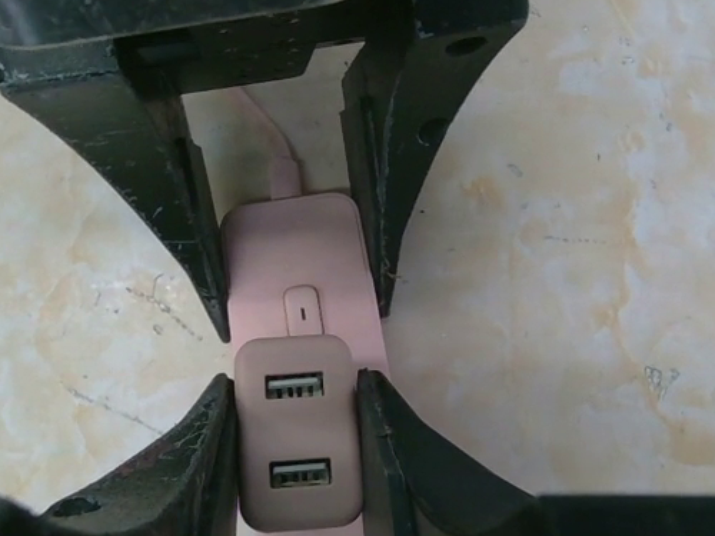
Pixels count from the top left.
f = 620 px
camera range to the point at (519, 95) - 9.0 inches
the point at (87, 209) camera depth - 8.5 inches
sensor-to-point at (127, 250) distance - 8.4 inches
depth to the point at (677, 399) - 8.4 inches
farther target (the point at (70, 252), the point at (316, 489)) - the point at (70, 252)
